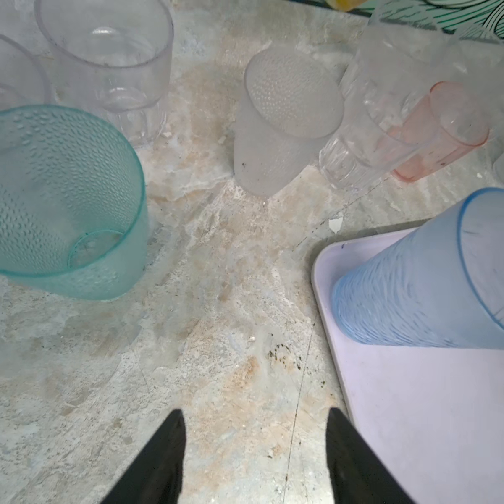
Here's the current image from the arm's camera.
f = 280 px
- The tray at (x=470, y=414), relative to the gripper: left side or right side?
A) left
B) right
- B)
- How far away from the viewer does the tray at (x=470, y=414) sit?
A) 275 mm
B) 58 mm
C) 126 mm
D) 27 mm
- A)
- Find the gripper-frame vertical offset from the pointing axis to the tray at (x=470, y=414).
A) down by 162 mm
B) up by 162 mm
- A)
